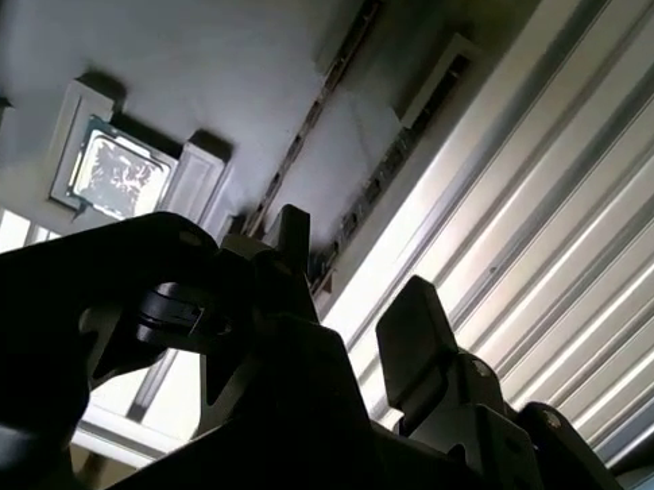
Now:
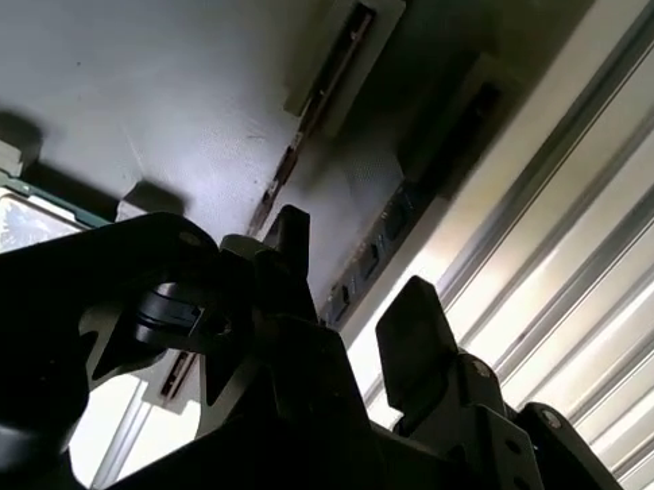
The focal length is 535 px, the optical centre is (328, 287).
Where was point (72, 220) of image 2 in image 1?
[147, 157]
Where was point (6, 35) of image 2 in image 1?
[106, 14]
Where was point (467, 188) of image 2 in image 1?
[448, 138]
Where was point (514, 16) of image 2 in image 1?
[483, 6]
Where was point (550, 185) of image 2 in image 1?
[512, 137]
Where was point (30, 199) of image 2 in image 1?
[117, 139]
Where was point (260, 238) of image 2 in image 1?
[289, 175]
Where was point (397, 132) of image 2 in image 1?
[395, 93]
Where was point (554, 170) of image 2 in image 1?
[515, 125]
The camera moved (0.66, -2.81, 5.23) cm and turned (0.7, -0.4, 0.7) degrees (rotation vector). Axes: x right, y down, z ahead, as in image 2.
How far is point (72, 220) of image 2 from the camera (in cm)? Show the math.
Same point in image 1: (147, 157)
Lens distortion: small
With the camera's turn undone = (147, 157) rotated by (-0.7, 0.4, -0.7) degrees = (150, 166)
Disparity in x = 150 − 72 = 78 px
Pixels from centre = 150 − 328 = -178 px
Depth = (focal length × move right − pixels from centre × move ahead) / disparity = (535 × 0.66 − (-178) × 5.23) / 78 = (353.1 − (-930.94)) / 78 = 1284.04 / 78 = 16.5 cm
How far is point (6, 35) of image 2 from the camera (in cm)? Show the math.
Same point in image 1: (106, 14)
Lens distortion: small
With the camera's turn undone = (106, 14) rotated by (-0.7, 0.4, -0.7) degrees = (108, 26)
Disparity in x = 108 − 6 = 102 px
Pixels from centre = 108 − 328 = -220 px
Depth = (focal length × move right − pixels from centre × move ahead) / disparity = (535 × 0.66 − (-220) × 5.23) / 102 = (353.1 − (-1150.6)) / 102 = 1503.7 / 102 = 14.7 cm
